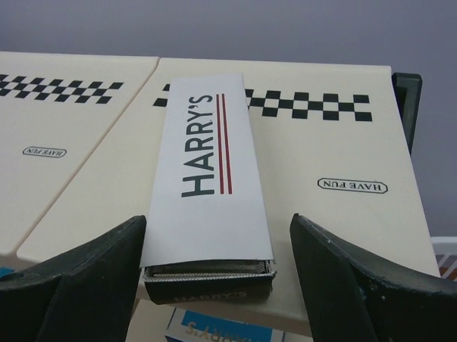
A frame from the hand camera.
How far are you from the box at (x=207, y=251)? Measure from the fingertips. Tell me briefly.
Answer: Straight-line range from the fingertips to the box at (x=207, y=251): 0.027 m.
